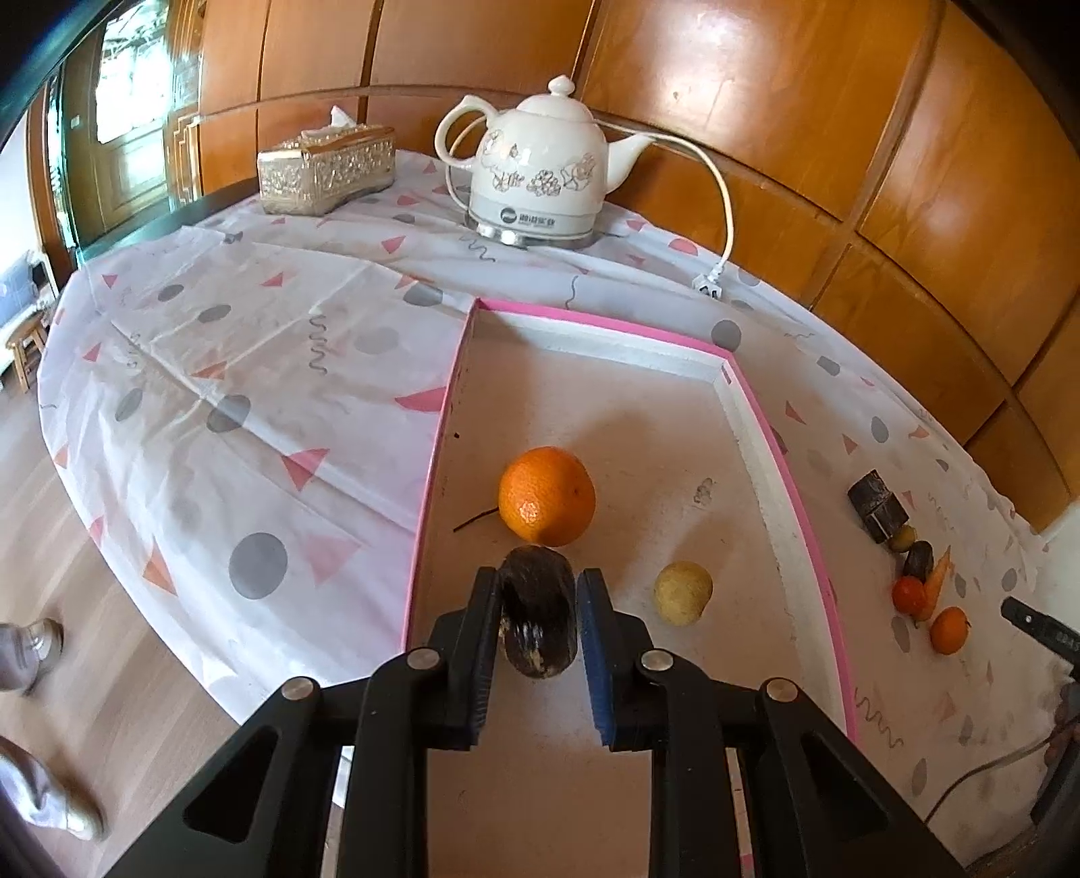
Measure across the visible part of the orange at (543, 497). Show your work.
Actual span ~ 4.0 cm
Endpoints: (497, 497), (596, 497)
Span in the image = 596 - 497 = 99 px
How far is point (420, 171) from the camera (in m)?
0.482
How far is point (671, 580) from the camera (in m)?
0.155
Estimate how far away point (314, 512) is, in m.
0.165
